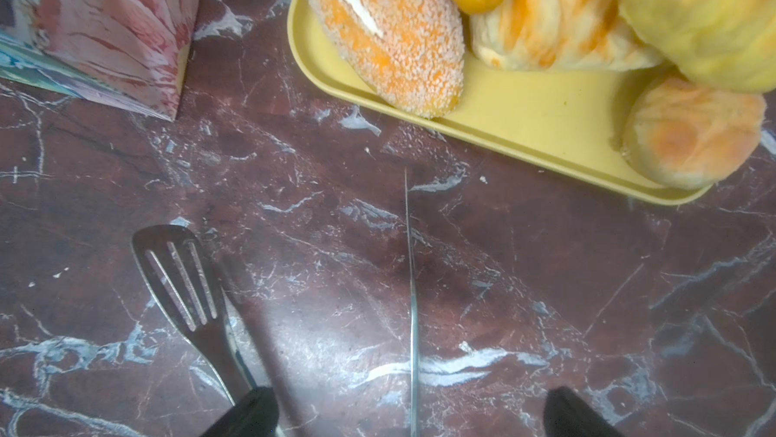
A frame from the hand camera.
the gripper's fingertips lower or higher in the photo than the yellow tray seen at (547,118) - lower
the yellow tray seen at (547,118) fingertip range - 171 mm
